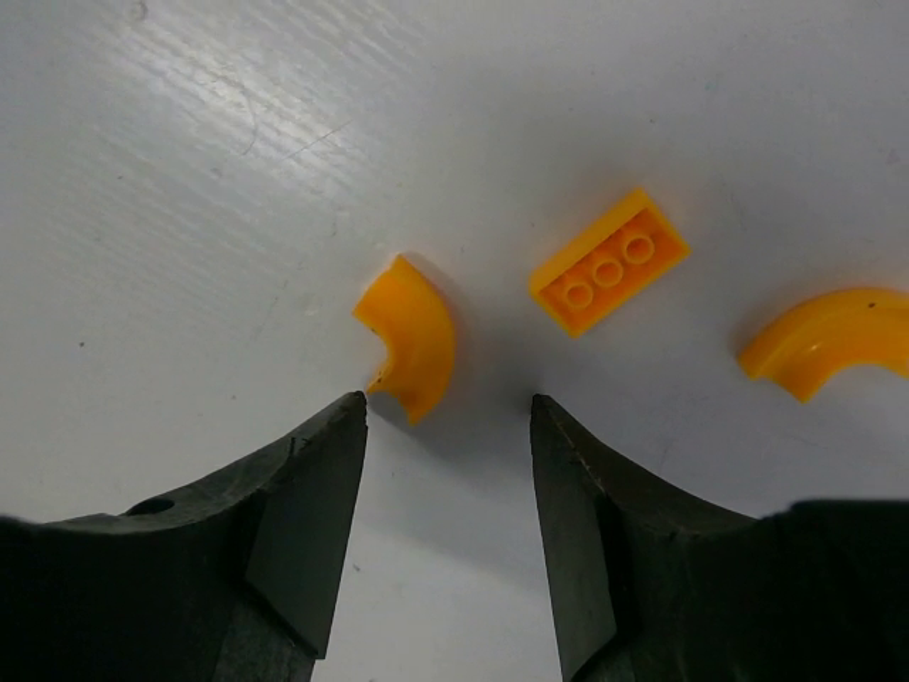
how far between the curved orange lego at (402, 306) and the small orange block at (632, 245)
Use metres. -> Looks like 0.05 m.
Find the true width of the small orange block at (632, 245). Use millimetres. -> Around 17 mm, I'd say.
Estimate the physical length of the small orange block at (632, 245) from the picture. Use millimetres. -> 31 mm, roughly.
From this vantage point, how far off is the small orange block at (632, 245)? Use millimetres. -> It's roughly 118 mm from the lens.
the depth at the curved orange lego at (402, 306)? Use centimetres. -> Somewhere near 13 cm.
